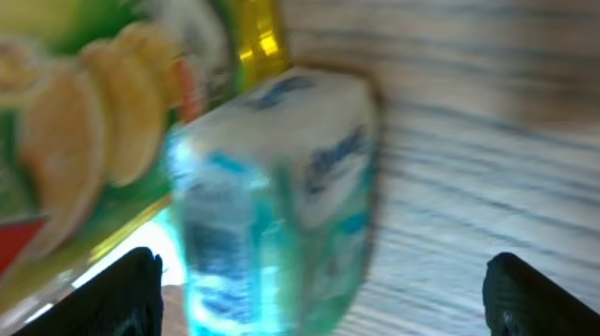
(1) If you crop this photo from the top edge downward, is the wipes pack at pixel (272, 159) the last of the two to be cut away, compared with the Pantree pouch at pixel (73, 31)?
Solution: yes
(2) If the image is rotated 180 degrees, which side of the Pantree pouch at pixel (73, 31) does the wipes pack at pixel (272, 159) end up on: left or right?
Solution: left
(3) Which of the Pantree pouch at pixel (73, 31) or the wipes pack at pixel (272, 159) does not have the other one to its right, from the camera's view?
Solution: the wipes pack
